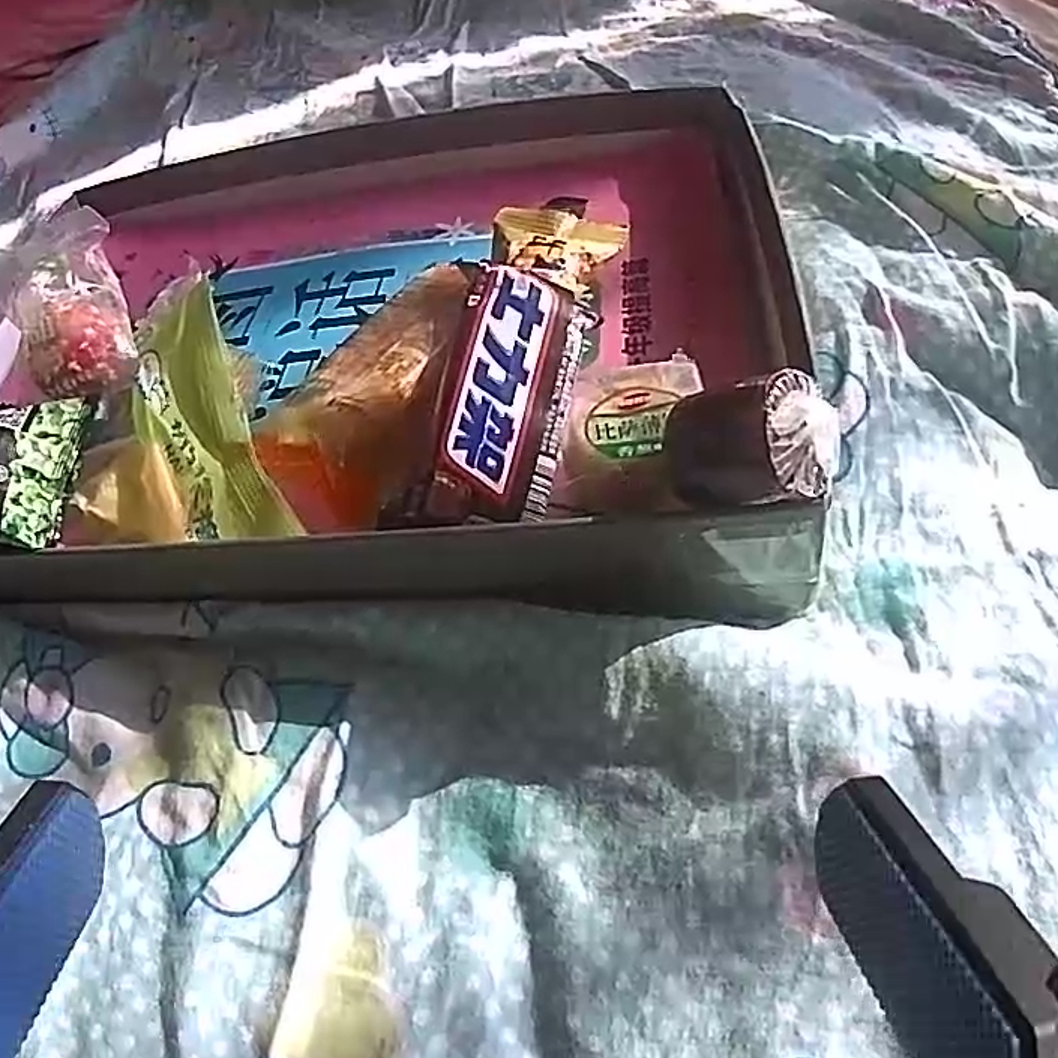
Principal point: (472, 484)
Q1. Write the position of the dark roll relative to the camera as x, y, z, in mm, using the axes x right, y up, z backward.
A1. 55, 18, -179

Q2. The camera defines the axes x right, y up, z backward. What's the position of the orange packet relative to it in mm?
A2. -25, 35, -243

